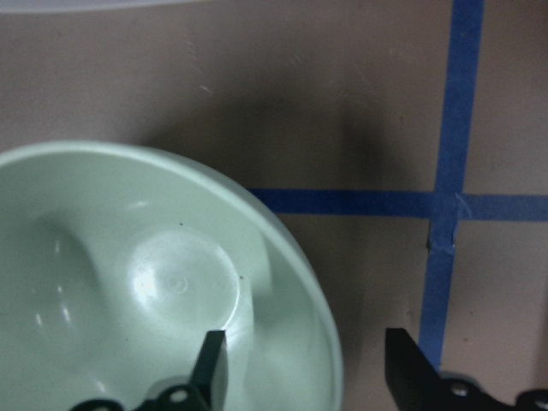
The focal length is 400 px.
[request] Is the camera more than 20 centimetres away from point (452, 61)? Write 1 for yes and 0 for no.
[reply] 0
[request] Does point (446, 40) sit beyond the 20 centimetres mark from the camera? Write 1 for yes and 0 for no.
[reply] 0
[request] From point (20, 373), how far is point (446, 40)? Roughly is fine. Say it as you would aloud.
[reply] Nineteen centimetres
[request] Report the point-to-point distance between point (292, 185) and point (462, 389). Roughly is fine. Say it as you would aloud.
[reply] Nine centimetres
